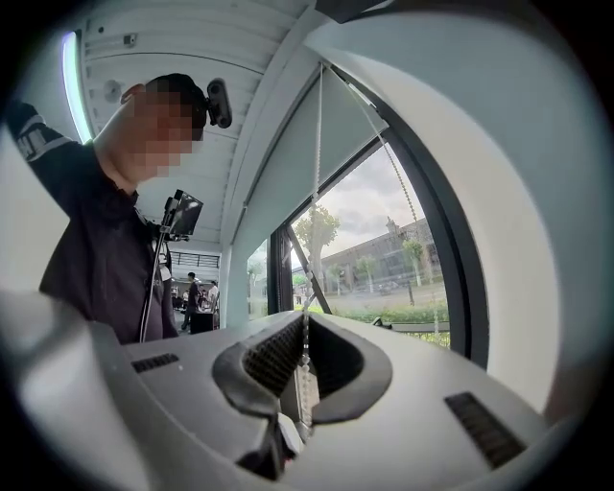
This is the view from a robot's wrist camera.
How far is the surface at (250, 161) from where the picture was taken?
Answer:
1.320 m
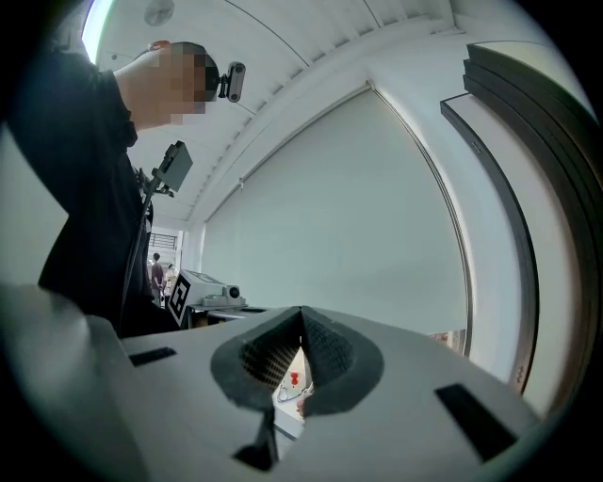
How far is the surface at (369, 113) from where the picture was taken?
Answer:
0.764 m
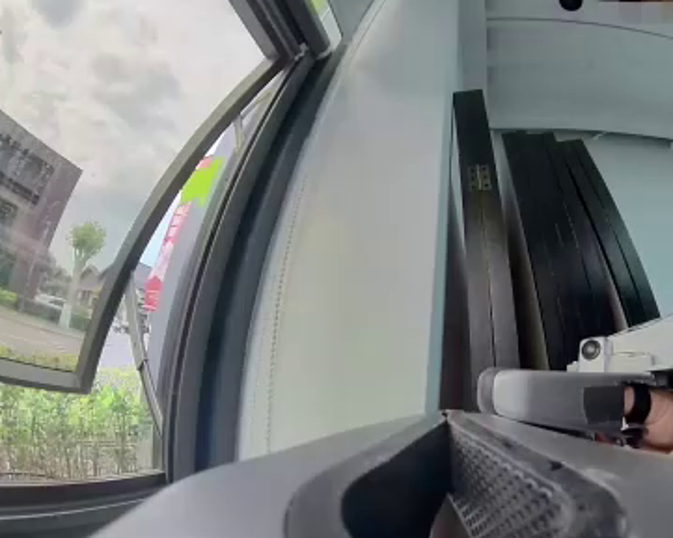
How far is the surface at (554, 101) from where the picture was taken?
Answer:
1.179 m
